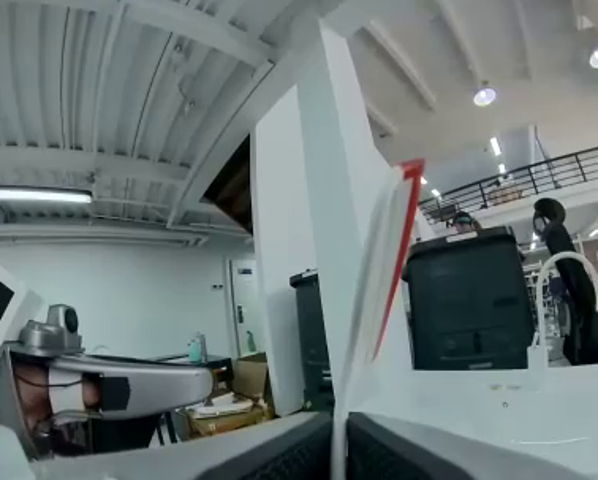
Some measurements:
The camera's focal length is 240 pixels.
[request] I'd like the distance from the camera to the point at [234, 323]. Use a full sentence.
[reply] Seen from the camera, the point at [234, 323] lies at a depth of 4.04 meters.
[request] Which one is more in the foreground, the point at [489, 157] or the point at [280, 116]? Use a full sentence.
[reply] Between the point at [489, 157] and the point at [280, 116], the one closer to the camera is the point at [280, 116].
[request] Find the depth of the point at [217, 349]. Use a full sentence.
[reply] From where the picture was taken, the point at [217, 349] is about 3.76 meters away.
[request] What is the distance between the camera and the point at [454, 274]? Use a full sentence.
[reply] The z-distance from the camera to the point at [454, 274] is 0.86 meters.
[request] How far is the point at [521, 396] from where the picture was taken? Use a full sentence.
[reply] The distance between the lens and the point at [521, 396] is 0.35 meters.
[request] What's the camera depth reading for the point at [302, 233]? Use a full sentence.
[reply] The distance from the camera to the point at [302, 233] is 1.85 meters.
